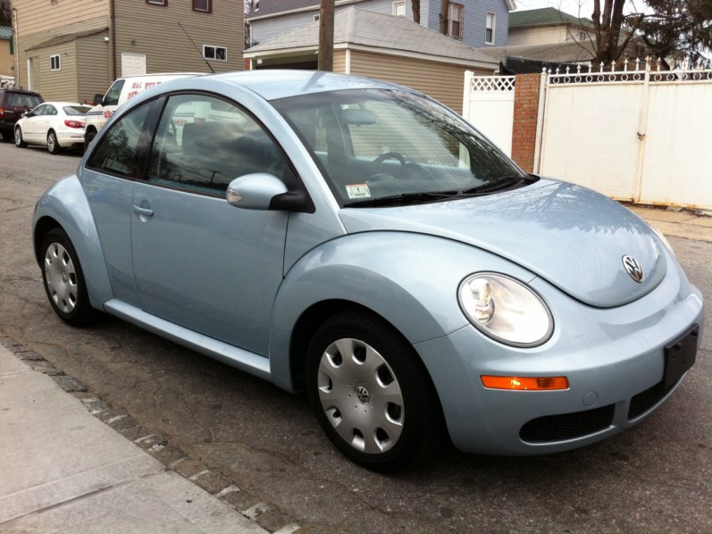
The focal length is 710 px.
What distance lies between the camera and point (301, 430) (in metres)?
3.43

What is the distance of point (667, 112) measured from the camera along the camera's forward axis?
34.9 feet

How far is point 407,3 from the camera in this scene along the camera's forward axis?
3444cm

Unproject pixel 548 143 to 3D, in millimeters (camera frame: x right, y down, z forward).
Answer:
(3294, -2112, 12205)

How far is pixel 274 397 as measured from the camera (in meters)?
3.83

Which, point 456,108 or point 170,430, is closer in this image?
point 170,430

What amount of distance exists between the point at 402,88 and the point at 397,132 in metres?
0.63

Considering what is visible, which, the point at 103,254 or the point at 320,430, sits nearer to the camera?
the point at 320,430

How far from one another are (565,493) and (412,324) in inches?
37.6

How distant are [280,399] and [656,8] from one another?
2329 centimetres

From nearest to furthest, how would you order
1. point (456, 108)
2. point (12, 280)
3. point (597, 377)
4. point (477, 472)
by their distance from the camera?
1. point (597, 377)
2. point (477, 472)
3. point (12, 280)
4. point (456, 108)

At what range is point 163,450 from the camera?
10.5ft

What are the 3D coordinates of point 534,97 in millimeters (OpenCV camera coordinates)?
(3044, -2884, 12182)

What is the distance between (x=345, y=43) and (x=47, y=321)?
16282 mm

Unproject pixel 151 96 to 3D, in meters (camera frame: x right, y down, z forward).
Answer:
(-1.20, -1.00, 4.19)

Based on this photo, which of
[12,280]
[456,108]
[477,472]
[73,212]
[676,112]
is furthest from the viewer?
[456,108]

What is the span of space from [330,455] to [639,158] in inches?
371

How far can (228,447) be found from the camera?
326 centimetres

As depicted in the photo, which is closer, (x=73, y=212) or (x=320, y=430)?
(x=320, y=430)

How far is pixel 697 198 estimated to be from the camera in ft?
34.5

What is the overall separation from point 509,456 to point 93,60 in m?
28.8

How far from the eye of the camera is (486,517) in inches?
106

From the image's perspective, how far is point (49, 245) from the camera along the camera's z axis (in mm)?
4788
